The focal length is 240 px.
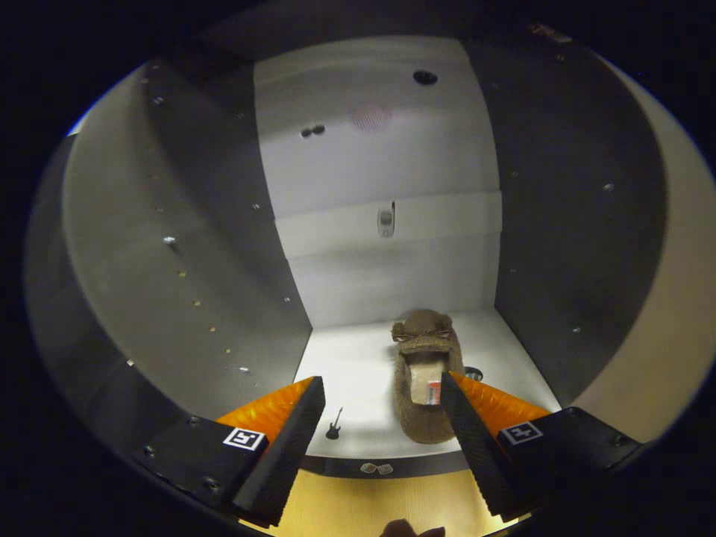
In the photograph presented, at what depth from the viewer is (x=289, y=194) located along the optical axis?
335 mm

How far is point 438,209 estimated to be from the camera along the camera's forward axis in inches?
12.82

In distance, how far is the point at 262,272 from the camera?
0.301 metres

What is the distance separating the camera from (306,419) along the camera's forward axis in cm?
10.1

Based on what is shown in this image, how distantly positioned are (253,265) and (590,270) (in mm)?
361

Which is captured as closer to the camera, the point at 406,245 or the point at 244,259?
the point at 244,259

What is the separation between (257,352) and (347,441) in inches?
6.13

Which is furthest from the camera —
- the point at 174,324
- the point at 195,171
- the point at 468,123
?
the point at 468,123

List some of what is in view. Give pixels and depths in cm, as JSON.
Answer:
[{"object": "open shoe cabinet", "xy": [197, 247], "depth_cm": 18.6}, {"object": "back wall", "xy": [382, 149], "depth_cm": 29.8}, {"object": "small metal fitting", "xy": [386, 222], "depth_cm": 34.2}, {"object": "pale cabinet floor", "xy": [354, 373], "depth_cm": 31.7}]

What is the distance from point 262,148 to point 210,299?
262mm

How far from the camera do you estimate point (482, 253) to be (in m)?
0.348

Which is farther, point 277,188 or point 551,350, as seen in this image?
point 277,188

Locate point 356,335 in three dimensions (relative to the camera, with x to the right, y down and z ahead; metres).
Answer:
(-0.005, 0.130, 0.401)

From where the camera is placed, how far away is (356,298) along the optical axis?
40.5 cm

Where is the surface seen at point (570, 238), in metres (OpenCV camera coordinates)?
(0.204, -0.037, 0.170)

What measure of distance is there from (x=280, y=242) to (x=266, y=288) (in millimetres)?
95

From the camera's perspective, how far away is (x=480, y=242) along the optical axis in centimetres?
34.0

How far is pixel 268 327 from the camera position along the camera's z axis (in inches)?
11.32
